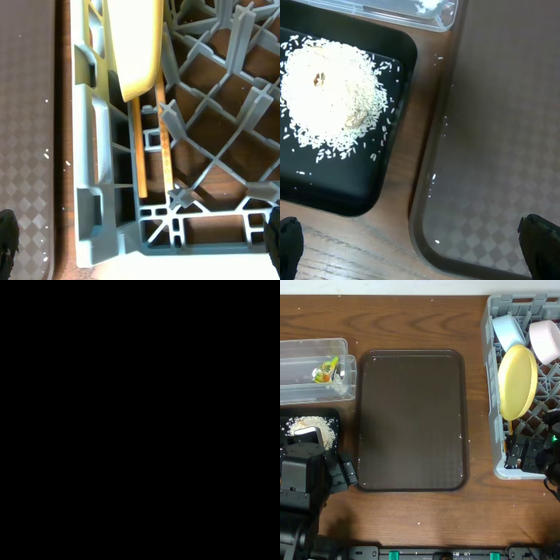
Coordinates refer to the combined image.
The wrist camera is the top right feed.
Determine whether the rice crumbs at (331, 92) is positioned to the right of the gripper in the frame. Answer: nope
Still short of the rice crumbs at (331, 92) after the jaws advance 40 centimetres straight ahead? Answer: nope
